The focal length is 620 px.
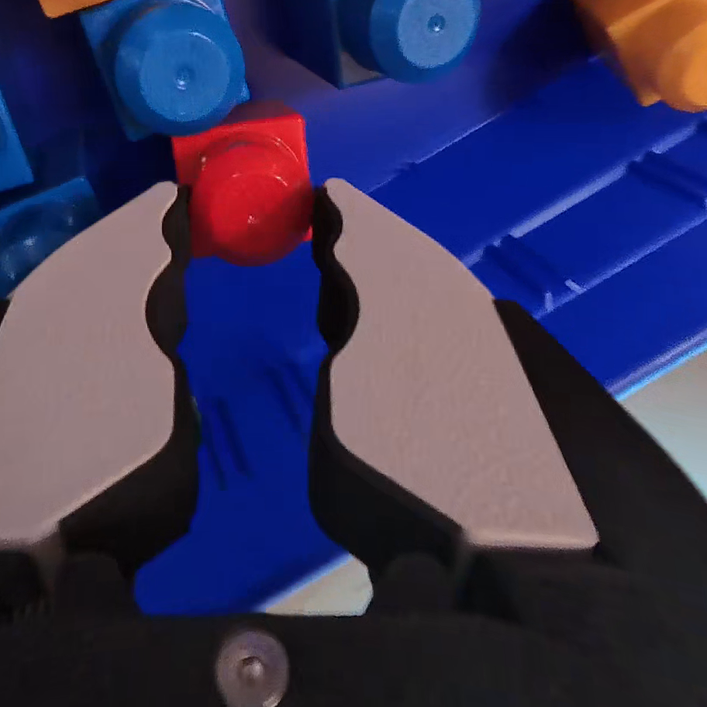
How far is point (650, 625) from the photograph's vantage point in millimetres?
67

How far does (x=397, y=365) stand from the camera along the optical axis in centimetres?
8.7

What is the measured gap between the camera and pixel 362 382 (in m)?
0.083

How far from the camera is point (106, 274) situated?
9.3 cm

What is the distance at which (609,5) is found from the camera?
17.8 centimetres

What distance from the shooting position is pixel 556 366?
9.0cm

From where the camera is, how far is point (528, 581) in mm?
68
